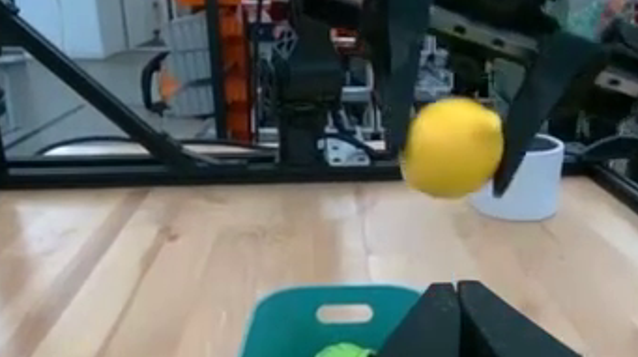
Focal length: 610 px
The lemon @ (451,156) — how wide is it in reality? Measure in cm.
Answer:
3.9 cm.
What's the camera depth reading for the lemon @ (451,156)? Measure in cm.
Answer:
25.1 cm.
